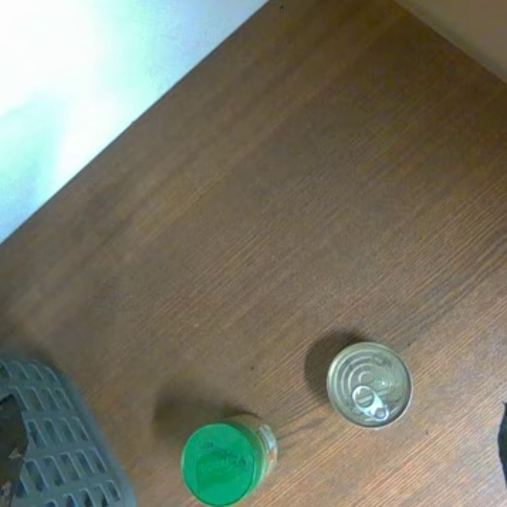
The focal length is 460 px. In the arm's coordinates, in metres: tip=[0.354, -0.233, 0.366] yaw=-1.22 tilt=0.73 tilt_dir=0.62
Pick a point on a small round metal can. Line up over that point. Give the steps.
Small round metal can: pixel (369, 378)
Where the gripper would land: (354, 385)
Offset right in the image ≈ 0.013 m
Offset up in the image ≈ 0.007 m
Image right, in the arm's axes = (cos(yaw), sin(yaw)) = (cos(-1.22), sin(-1.22)) = (0.344, -0.939)
Image up, in the arm's axes = (-sin(yaw), cos(yaw)) = (0.939, 0.344)
Move = offset right × image right + offset up × image up = 0.013 × (0.344, -0.939) + 0.007 × (0.939, 0.344) = (0.011, -0.010) m
New position = tip + move = (0.354, -0.233) + (0.011, -0.010) = (0.365, -0.243) m
Length of the move = √(0.011² + (-0.010)²) = 0.015 m
Lined up before moving (within 0.02 m)? 0.015 < 0.02, so yes
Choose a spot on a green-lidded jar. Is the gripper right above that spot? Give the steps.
Green-lidded jar: pixel (230, 452)
Where the gripper would land: (354, 385)
Offset right in the image ≈ -0.100 m
Offset up in the image ≈ -0.053 m
Image right, in the arm's axes = (cos(yaw), sin(yaw)) = (cos(-1.22), sin(-1.22)) = (0.344, -0.939)
Image up, in the arm's axes = (-sin(yaw), cos(yaw)) = (0.939, 0.344)
Move = offset right × image right + offset up × image up = -0.100 × (0.344, -0.939) + (-0.053) × (0.939, 0.344) = (-0.084, 0.076) m
New position = tip + move = (0.354, -0.233) + (-0.084, 0.076) = (0.270, -0.157) m
Length of the move = √((-0.084)² + 0.076²) = 0.113 m
Lined up (within 0.02 m)? 0.113 ≥ 0.02, so no
